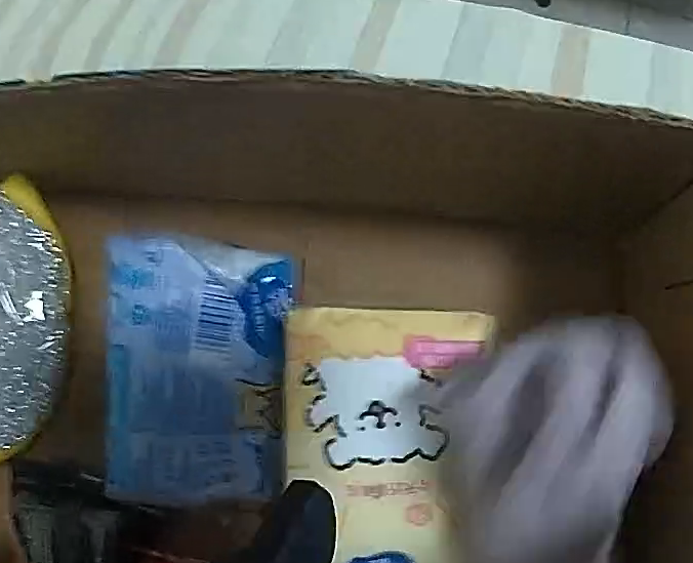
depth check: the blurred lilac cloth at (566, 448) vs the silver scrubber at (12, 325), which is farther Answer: the silver scrubber
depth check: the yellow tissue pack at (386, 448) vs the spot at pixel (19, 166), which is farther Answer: the spot at pixel (19, 166)
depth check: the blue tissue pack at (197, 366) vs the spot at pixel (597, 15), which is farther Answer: the spot at pixel (597, 15)
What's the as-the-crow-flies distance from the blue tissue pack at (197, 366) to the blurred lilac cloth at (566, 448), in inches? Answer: about 5.1 in
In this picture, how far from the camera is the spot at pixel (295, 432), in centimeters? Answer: about 19.1 cm
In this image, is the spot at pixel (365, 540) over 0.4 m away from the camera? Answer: no
